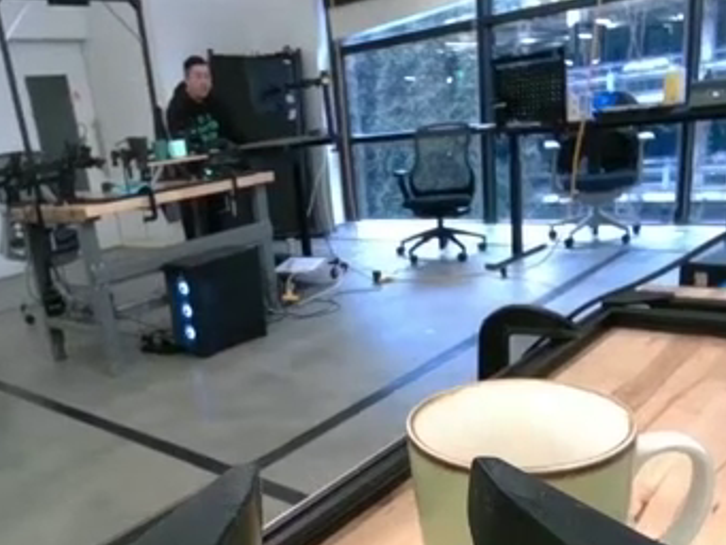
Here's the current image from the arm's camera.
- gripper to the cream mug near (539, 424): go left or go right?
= right
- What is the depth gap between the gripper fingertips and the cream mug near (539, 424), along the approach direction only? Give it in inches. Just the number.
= 7
